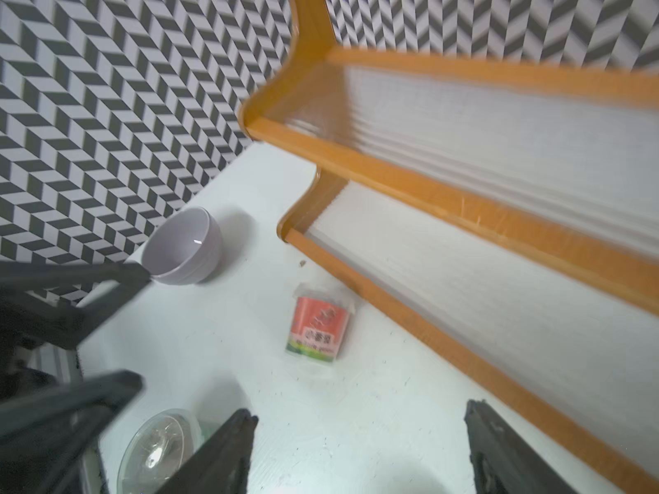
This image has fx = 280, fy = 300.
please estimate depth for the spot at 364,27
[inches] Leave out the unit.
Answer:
20.8
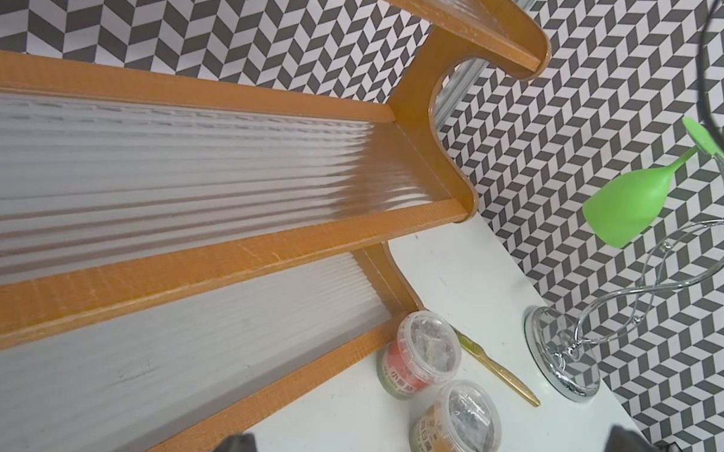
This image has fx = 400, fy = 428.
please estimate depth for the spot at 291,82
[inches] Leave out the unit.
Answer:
23.7
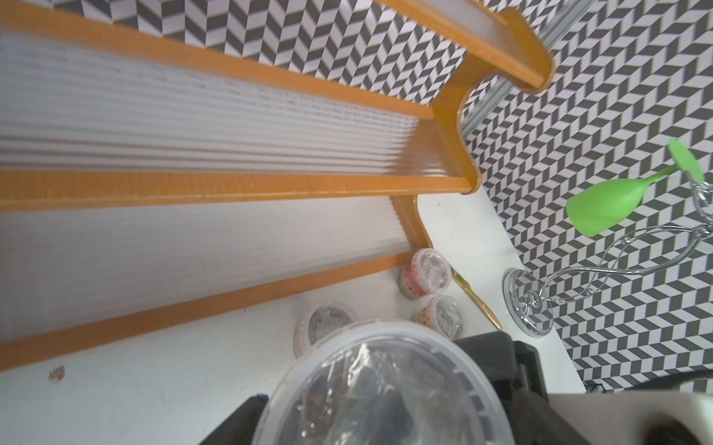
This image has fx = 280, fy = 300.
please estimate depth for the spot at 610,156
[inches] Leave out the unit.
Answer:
22.2
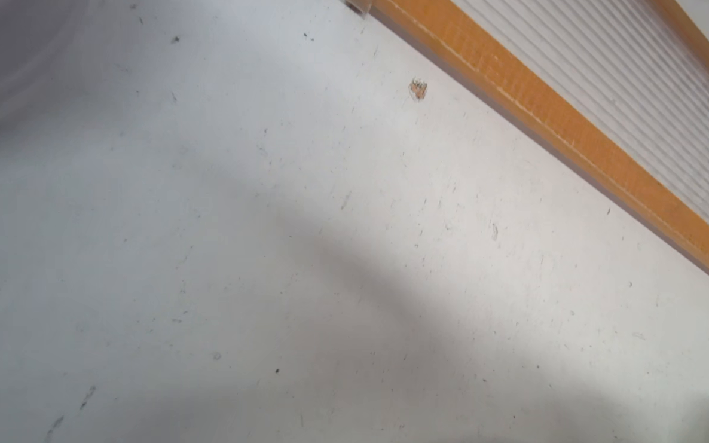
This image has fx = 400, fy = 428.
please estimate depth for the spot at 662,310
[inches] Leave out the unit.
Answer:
9.9
